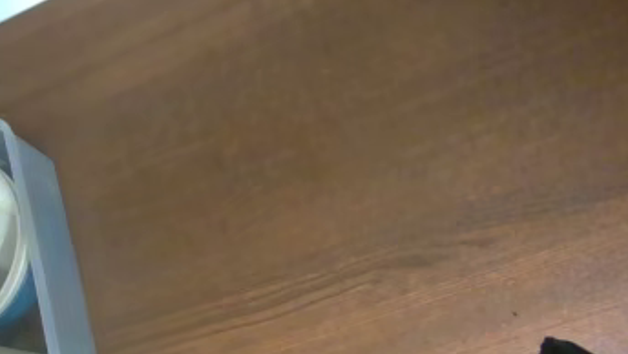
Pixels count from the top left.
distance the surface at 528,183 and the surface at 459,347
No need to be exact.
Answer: Estimated: 15 centimetres.
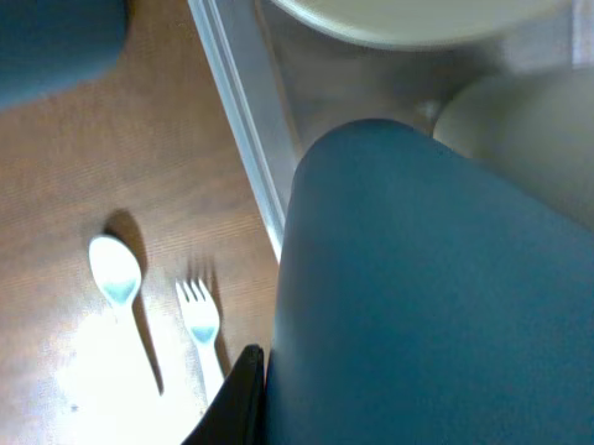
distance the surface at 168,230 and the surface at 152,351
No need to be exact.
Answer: Estimated: 11 centimetres.
